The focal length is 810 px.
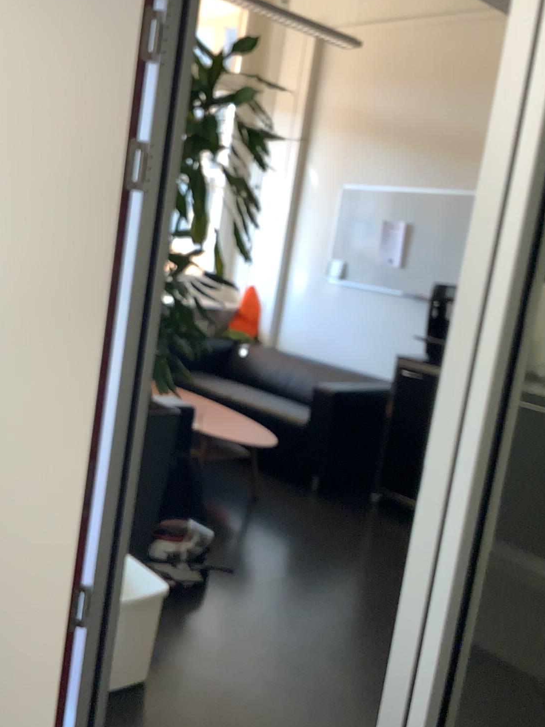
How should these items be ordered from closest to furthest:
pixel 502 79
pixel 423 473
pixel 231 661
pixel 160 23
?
pixel 502 79, pixel 423 473, pixel 160 23, pixel 231 661

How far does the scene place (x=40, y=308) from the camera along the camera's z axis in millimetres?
2035

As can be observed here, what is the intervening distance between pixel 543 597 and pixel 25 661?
7.08ft

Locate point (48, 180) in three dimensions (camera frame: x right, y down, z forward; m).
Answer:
(-0.56, -0.45, 2.00)

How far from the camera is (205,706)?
2483 mm

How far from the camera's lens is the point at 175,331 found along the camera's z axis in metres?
2.91

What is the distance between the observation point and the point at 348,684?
9.00 feet

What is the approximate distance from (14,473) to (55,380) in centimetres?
29

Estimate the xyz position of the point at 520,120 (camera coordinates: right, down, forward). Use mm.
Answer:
(369, -360, 1219)

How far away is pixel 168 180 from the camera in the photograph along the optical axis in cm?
203

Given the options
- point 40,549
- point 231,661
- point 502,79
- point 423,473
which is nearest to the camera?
point 502,79

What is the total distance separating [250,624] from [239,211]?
1.55 m

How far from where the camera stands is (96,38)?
1.91m

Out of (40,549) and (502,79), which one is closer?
(502,79)

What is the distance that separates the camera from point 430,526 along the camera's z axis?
1.33 m

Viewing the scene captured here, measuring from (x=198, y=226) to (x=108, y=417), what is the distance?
920 mm

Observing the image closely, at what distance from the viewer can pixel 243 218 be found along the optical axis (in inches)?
117

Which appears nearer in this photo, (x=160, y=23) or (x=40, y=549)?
(x=160, y=23)

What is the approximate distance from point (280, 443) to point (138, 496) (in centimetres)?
187

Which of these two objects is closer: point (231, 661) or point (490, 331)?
point (490, 331)

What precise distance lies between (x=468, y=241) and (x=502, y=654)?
236cm

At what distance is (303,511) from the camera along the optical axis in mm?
4464

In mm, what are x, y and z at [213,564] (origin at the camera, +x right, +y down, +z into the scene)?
(-258, 869, 3518)
